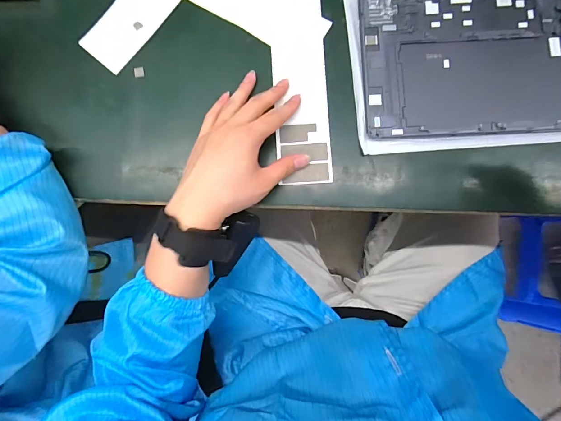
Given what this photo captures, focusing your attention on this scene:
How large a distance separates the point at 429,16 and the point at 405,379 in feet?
1.198

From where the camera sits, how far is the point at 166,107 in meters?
0.373

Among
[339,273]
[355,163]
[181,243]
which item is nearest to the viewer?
[181,243]

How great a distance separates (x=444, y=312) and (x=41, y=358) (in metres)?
0.568

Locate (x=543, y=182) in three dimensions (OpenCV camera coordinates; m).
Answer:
(0.276, -0.030, 0.345)

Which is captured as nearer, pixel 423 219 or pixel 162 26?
pixel 162 26

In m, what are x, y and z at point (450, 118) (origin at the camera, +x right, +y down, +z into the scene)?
(0.181, -0.098, 0.350)

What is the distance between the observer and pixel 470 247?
1.667 feet

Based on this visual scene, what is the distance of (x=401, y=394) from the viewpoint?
0.268 metres

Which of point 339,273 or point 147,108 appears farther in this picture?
point 339,273

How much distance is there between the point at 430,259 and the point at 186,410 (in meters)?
0.397

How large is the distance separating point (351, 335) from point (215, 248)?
6.25 inches

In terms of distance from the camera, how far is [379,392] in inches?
11.02

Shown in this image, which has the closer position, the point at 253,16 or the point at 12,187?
the point at 12,187

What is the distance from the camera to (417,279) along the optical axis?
532 mm

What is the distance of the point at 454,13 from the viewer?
1.176 ft

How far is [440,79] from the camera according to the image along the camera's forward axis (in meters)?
0.353

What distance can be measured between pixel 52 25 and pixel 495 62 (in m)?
0.500

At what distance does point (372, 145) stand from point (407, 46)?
0.118m

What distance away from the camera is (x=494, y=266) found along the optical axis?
0.512 metres

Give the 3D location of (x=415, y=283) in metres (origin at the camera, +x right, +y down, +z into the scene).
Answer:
(0.214, 0.113, 0.531)

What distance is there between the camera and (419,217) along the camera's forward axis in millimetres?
579

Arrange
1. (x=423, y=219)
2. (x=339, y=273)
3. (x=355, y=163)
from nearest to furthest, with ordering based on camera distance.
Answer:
1. (x=355, y=163)
2. (x=423, y=219)
3. (x=339, y=273)
